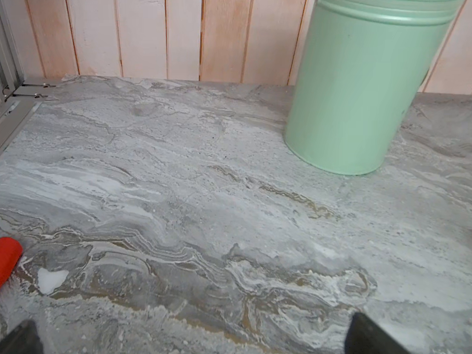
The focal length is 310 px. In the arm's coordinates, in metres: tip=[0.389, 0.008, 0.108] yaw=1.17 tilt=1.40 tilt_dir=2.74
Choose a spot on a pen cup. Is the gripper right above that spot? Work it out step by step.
Pen cup: at (377, 28)
Going straight down, the gripper lands: below the picture
Error right in the picture ≈ 0.133 m
Error up in the picture ≈ 0.186 m
Picture right, in the arm's axes = (cos(yaw), sin(yaw)) = (cos(1.17), sin(1.17)) = (0.390, 0.921)
Picture up, in the arm's axes = (-sin(yaw), cos(yaw)) = (-0.921, 0.390)
Move = error right · picture right + error up · picture up = 0.133 · (0.390, 0.921) + 0.186 · (-0.921, 0.390) = (-0.119, 0.195) m
New position = tip + move = (0.389, 0.008) + (-0.119, 0.195) = (0.270, 0.203) m
Distance to move = √((-0.119)² + 0.195²) = 0.228 m
Lined up (within 0.02 m)? 0.228 ≥ 0.02, so no
